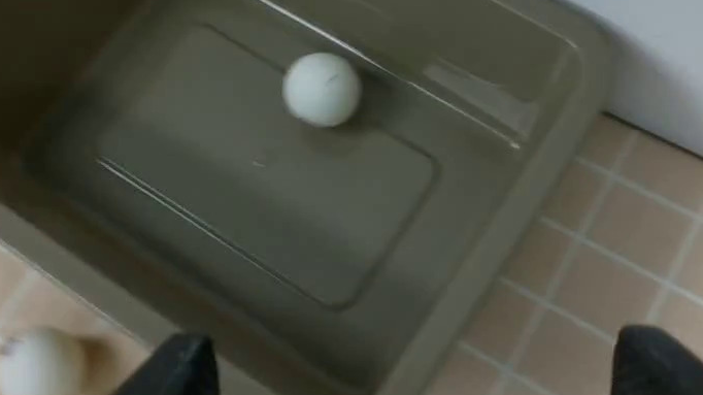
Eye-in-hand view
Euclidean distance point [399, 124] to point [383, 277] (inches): 3.5
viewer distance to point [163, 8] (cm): 55.8
